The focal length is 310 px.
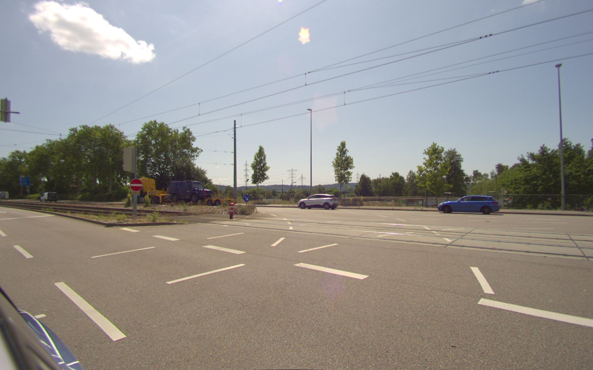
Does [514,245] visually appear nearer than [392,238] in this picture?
Yes

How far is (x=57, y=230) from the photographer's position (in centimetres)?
1297

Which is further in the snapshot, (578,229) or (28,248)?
(578,229)

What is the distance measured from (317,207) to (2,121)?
2357 centimetres

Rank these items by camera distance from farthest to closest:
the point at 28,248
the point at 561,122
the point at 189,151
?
the point at 189,151, the point at 561,122, the point at 28,248

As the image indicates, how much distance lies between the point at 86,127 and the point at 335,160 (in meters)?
60.6

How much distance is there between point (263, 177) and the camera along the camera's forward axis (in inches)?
1727

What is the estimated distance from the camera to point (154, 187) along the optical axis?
151ft

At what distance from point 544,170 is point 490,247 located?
52854mm

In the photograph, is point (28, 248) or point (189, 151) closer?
point (28, 248)

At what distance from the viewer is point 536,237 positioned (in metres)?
9.29

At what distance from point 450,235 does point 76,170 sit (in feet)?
271

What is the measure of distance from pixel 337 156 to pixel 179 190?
21227 mm

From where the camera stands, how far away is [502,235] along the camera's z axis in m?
9.71

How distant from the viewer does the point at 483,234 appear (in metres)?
9.83

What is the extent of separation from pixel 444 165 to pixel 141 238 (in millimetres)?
31109

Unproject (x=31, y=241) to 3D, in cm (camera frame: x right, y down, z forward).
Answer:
(-834, 180, 985)

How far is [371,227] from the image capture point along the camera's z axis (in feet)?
41.2

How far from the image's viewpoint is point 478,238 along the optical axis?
913cm

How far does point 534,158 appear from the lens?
48.0m

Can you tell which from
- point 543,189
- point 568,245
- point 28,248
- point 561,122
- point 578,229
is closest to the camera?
point 568,245

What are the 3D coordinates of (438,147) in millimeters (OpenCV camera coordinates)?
(15668, -3761, 33022)

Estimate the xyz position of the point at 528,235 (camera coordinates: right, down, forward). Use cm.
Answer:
(742, 158, 967)
